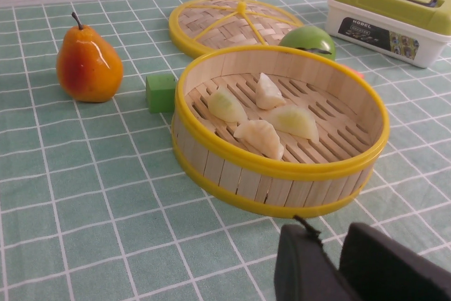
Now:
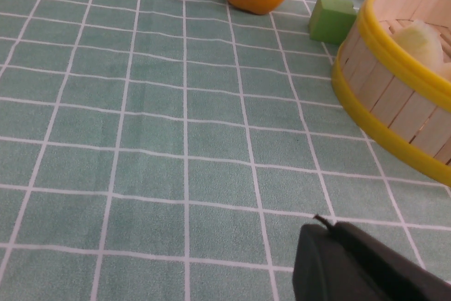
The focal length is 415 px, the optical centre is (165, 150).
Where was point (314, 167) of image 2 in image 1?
[172, 239]
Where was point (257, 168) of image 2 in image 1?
[128, 258]
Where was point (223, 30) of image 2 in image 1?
[75, 128]
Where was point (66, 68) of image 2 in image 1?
out of view
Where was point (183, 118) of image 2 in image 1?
[57, 234]
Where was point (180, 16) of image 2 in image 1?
[33, 126]
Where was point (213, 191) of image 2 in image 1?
[95, 296]
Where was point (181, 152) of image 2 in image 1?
[62, 269]
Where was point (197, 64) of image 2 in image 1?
[59, 172]
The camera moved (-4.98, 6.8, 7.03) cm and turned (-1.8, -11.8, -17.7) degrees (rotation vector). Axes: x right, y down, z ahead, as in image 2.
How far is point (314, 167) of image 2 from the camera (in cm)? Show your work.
In image 1: (172, 239)
Lens distortion: small
Without the rotation = (172, 239) rotated by (1.8, 11.8, 17.7) degrees = (231, 238)
Shift in x = 231 − 314 = -83 px
Pixels from centre = 231 − 165 = 66 px
Depth = (focal length × move right − pixels from centre × move ahead) ÷ shift = (415 × (-4.98) − 66 × 7.03) ÷ (-83) = (-2066.7 − 463.98) ÷ (-83) = -2530.68 ÷ (-83) = 30.5 cm
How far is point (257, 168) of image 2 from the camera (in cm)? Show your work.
In image 1: (128, 258)
Lens distortion: small
Without the rotation = (128, 258) rotated by (1.8, 11.8, 17.7) degrees = (184, 241)
Shift in x = 184 − 257 = -73 px
Pixels from centre = 184 − 165 = 19 px
Depth = (focal length × move right − pixels from centre × move ahead) ÷ shift = (415 × (-4.98) − 19 × 7.03) ÷ (-73) = (-2066.7 − 133.57) ÷ (-73) = -2200.27 ÷ (-73) = 30.1 cm
